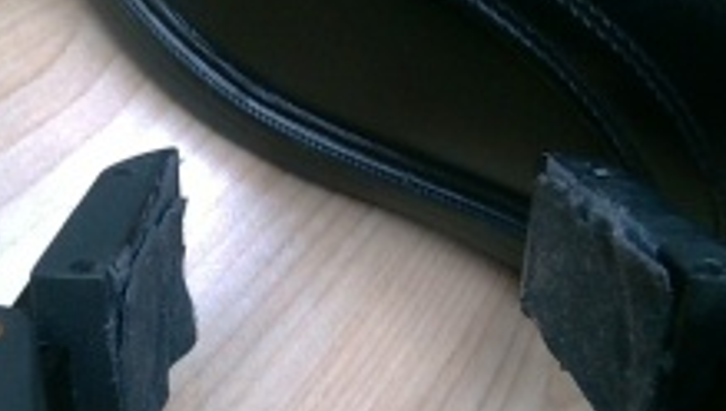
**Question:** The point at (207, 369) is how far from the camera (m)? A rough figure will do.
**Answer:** About 0.13 m.

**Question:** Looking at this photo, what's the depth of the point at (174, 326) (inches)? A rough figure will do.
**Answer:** I'd estimate 4 in.

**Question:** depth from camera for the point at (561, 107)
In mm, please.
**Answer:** I'd estimate 113 mm.

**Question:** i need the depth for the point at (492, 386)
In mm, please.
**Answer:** About 150 mm.

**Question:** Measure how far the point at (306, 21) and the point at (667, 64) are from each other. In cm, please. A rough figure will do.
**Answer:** roughly 6 cm

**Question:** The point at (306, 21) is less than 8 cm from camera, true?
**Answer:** no

